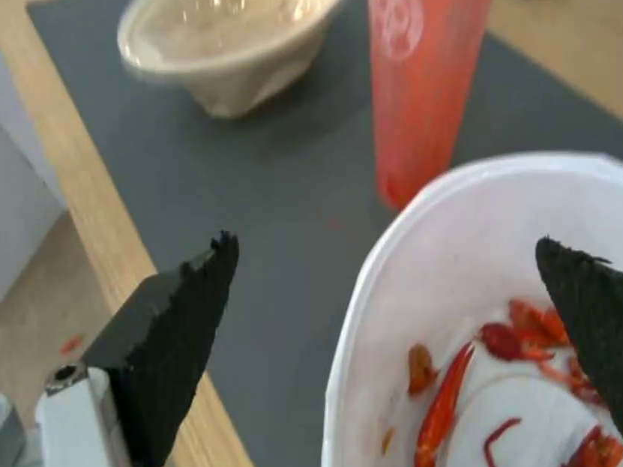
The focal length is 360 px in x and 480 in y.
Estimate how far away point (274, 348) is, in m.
0.252
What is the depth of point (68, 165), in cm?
33.0
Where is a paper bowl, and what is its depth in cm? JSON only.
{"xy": [232, 71], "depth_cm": 27.8}
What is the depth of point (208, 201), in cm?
30.8
